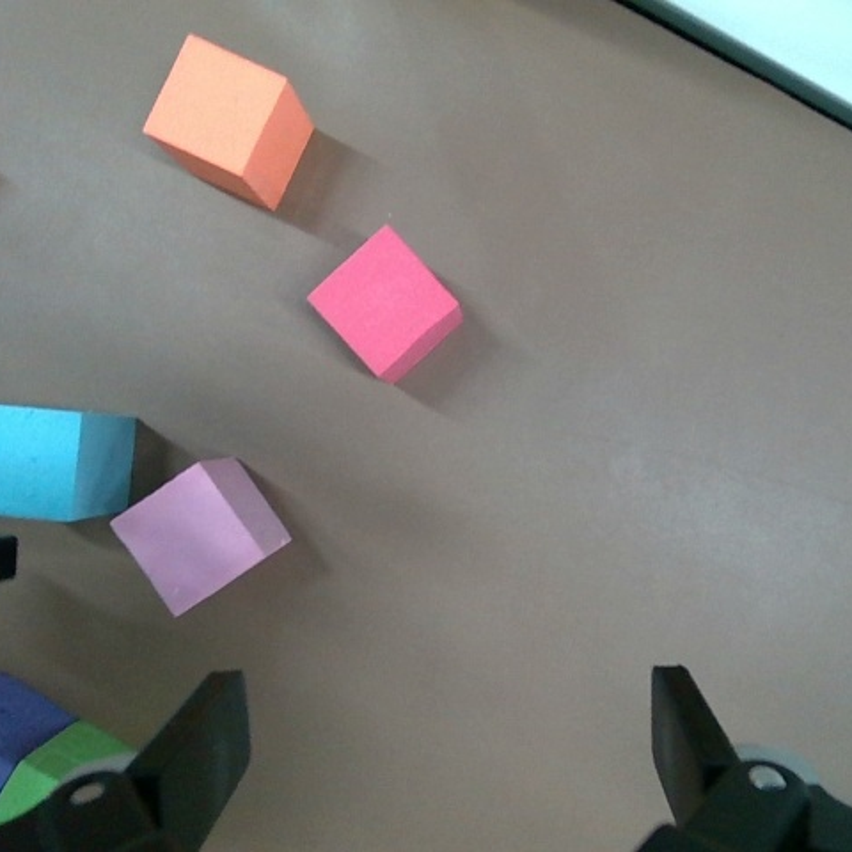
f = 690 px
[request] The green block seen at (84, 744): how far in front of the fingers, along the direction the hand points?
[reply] 22.9 cm
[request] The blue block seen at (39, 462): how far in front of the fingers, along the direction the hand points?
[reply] 21.0 cm
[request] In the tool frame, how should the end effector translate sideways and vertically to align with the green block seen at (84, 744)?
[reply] 23.3 cm to the left, then 15.7 cm down
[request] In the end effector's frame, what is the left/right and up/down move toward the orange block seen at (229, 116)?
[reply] 13.1 cm to the left, then 20.4 cm up
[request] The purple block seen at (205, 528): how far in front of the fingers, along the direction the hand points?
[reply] 20.7 cm
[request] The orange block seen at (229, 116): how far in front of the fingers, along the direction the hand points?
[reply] 23.3 cm
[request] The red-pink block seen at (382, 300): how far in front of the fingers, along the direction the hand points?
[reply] 22.4 cm
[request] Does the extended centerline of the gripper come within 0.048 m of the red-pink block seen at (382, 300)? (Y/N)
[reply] N
